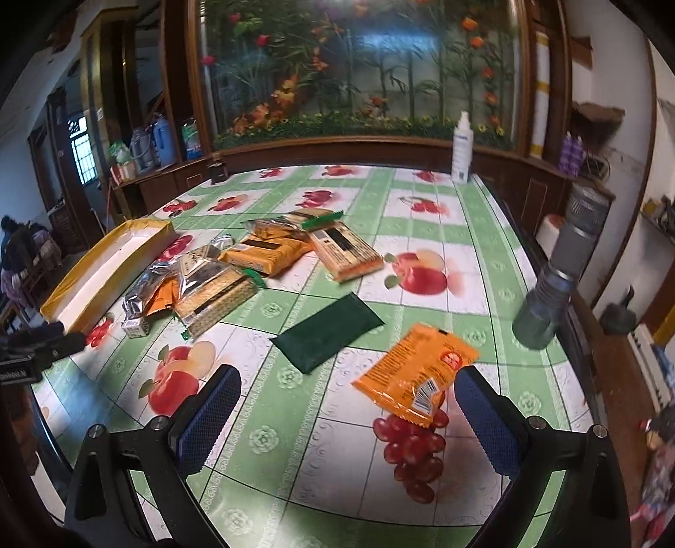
What's the depth of the surface at (374,268) in this frame in mm? Roughly is fine.
=> Around 303 millimetres
How far is it from the surface at (374,268) over to the surface at (462,181) in mm? Roughly is fine.
=> Around 396 millimetres
What is the distance between the camera and the surface at (303,275) in mm? Roughly is fine.
=> Around 305 millimetres
how far is the surface at (168,175) from the surface at (548,363) in real life
Give it in mm. Roughly is fine.
=> Around 1863 millimetres
Given the surface at (168,175) and the surface at (194,456), return the one closer to the camera.
=> The surface at (194,456)
Estimate how far from the lens the surface at (213,281) is. Give it in mm. Roughly is fine.
=> Around 279 millimetres
Which has the lower depth value, the surface at (548,363) or the surface at (462,181)?
=> The surface at (548,363)
What's the distance between the surface at (213,281) and the surface at (303,275) in mm? Roughly is fine.
=> Around 106 millimetres
